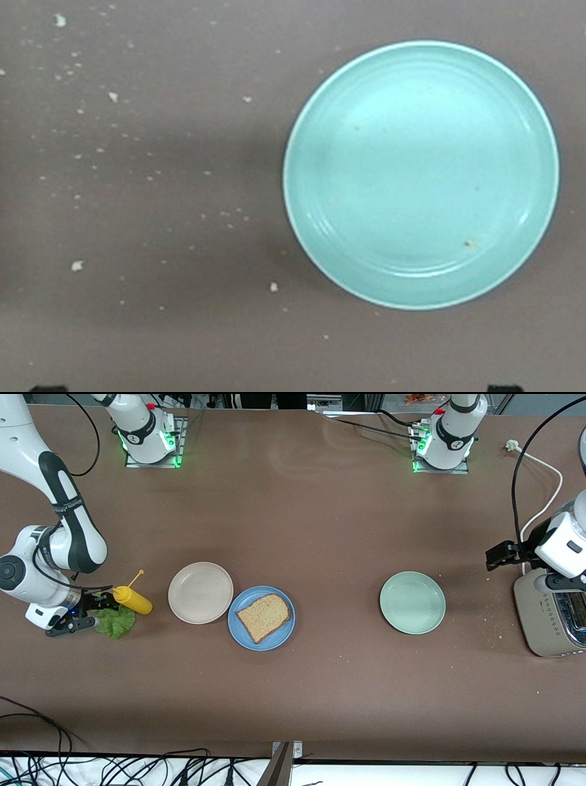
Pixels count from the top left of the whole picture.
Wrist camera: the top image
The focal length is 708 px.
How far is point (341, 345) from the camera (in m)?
0.55
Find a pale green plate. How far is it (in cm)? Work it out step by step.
Location: (422, 174)
Edges: (282, 174), (559, 174)
Span in the image = 559 - 282 = 277 px
Real span ≈ 20.0 cm
Depth = focal length × real span / span in the image = 708 × 20.0 / 277 = 51.1 cm
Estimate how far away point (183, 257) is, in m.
0.54
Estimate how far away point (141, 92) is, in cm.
51.6
